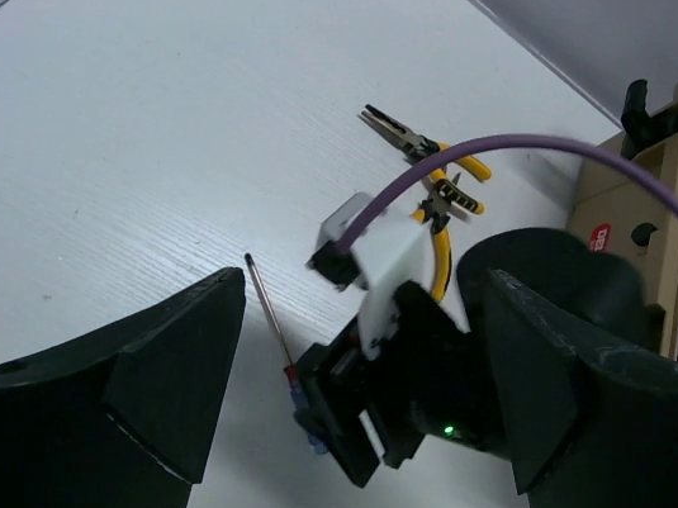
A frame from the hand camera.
Operator: Are the gripper fingertips closer than 90 cm to the pliers seen at x=412, y=143? Reply YES or NO.
Robot: YES
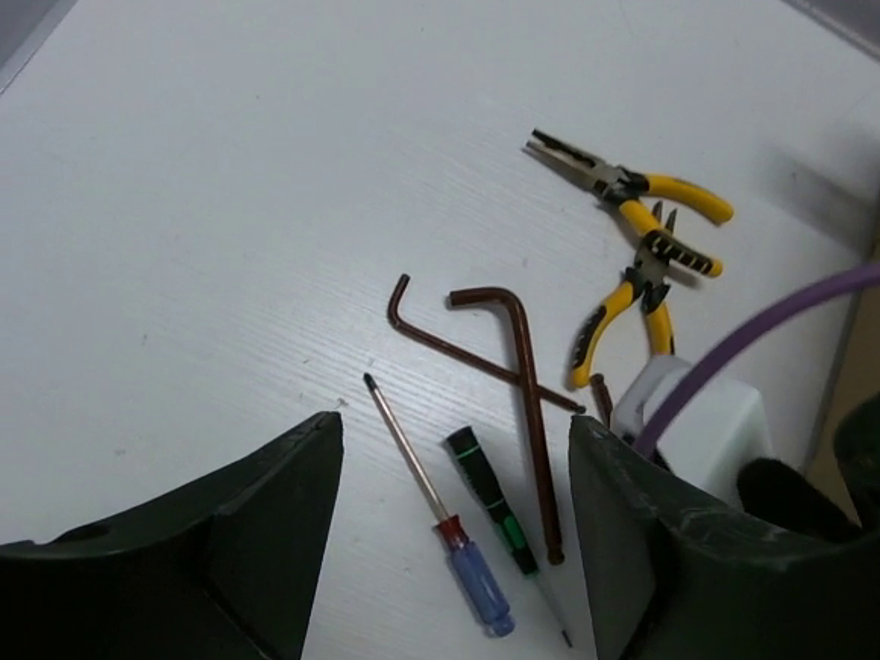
Operator: Are the gripper fingertips closer than 50 cm to the black-and-green screwdriver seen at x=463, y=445? Reply YES or NO.
Robot: YES
